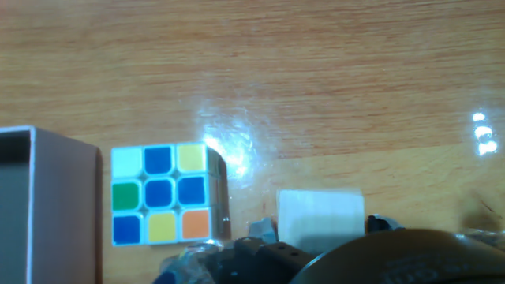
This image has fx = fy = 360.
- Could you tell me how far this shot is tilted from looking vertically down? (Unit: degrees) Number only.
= 9
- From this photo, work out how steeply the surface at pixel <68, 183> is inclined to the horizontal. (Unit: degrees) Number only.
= 88
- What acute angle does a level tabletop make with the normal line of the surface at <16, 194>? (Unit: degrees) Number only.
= 88
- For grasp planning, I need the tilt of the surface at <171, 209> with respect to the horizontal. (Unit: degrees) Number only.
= 1
